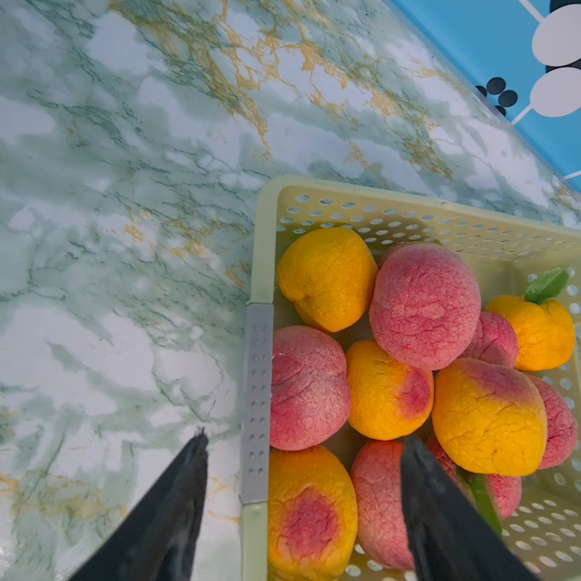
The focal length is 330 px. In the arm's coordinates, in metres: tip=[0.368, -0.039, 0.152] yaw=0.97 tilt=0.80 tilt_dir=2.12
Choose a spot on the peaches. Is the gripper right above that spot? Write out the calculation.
Peaches: at (309, 387)
Going straight down, the gripper lands at: (245, 418)
Error right in the image ≈ 0.043 m
Error up in the image ≈ 0.009 m
Image right, in the arm's axes = (cos(yaw), sin(yaw)) = (cos(0.97), sin(0.97)) = (0.565, 0.825)
Image up, in the arm's axes = (-sin(yaw), cos(yaw)) = (-0.825, 0.565)
Move = error right * image right + error up * image up = 0.043 * (0.565, 0.825) + 0.009 * (-0.825, 0.565) = (0.017, 0.041) m
Target = tip + move = (0.368, -0.039) + (0.017, 0.041) = (0.385, 0.002) m
Length of the move = sqrt(0.017^2 + 0.041^2) = 0.044 m
Lined up (within 0.02 m)? 0.044 >= 0.02, so no
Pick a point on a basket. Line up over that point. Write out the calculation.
Basket: at (425, 202)
Going straight down, the gripper lands at: (245, 418)
Error right in the image ≈ 0.115 m
Error up in the image ≈ 0.117 m
Image right, in the arm's axes = (cos(yaw), sin(yaw)) = (cos(0.97), sin(0.97)) = (0.565, 0.825)
Image up, in the arm's axes = (-sin(yaw), cos(yaw)) = (-0.825, 0.565)
Move = error right * image right + error up * image up = 0.115 * (0.565, 0.825) + 0.117 * (-0.825, 0.565) = (-0.032, 0.161) m
Target = tip + move = (0.368, -0.039) + (-0.032, 0.161) = (0.336, 0.122) m
Length of the move = sqrt((-0.032)^2 + 0.161^2) = 0.164 m
Lined up before moving (within 0.02 m)? 0.164 >= 0.02, so no
